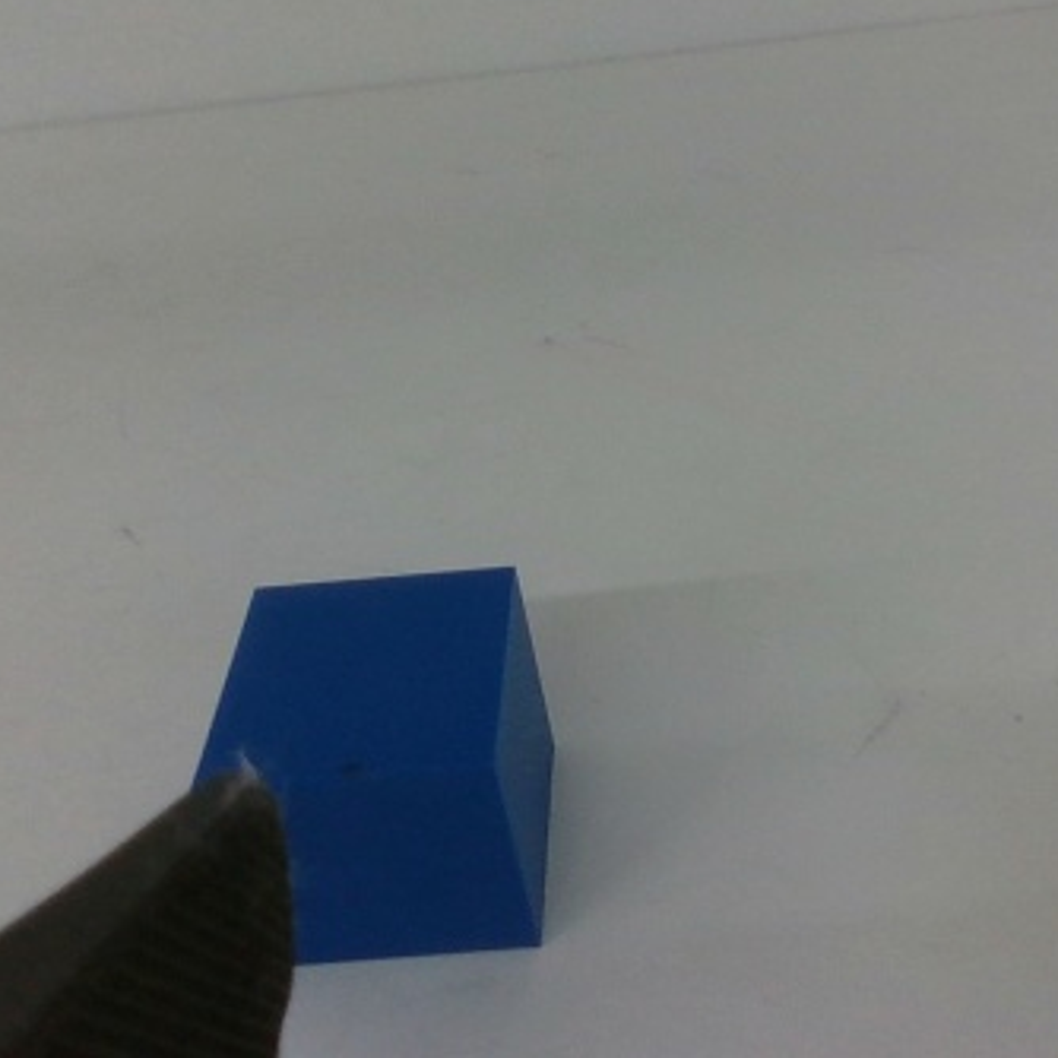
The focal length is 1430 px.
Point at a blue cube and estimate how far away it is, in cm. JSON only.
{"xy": [384, 758], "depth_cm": 24.1}
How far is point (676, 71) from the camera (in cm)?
59.6
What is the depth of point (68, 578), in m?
0.37
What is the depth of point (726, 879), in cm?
27.6
